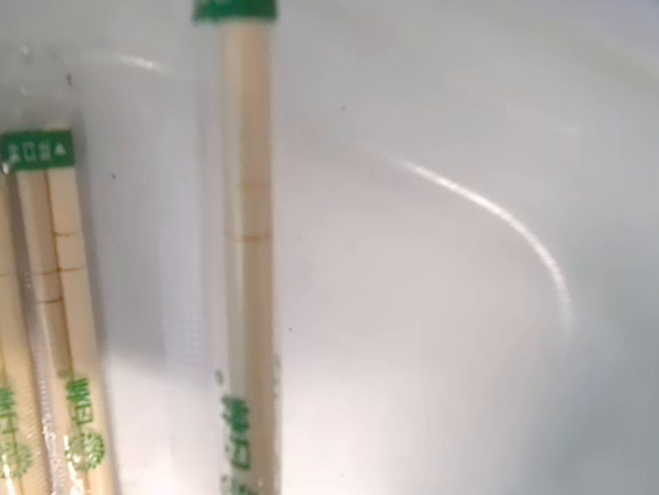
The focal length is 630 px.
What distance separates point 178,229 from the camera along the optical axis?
11.7cm

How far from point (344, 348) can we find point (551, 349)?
4.2 cm

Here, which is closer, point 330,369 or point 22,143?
point 22,143

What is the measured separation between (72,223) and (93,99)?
2.1cm

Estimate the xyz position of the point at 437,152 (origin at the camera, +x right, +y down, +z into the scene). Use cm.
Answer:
(1.9, -1.6, 11.9)

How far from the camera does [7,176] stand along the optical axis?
4.20 inches

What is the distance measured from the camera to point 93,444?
0.12 meters

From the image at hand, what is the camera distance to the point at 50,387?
0.12 meters

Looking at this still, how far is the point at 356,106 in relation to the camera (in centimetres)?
11.5

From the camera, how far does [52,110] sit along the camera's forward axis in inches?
4.20

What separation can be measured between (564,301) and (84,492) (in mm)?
104

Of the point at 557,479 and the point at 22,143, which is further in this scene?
the point at 557,479

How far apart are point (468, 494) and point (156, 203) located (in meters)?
0.09

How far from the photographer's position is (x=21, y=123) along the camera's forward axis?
0.348ft

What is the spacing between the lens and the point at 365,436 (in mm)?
133

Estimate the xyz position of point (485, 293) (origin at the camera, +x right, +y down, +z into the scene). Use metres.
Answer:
(0.030, 0.009, 0.128)
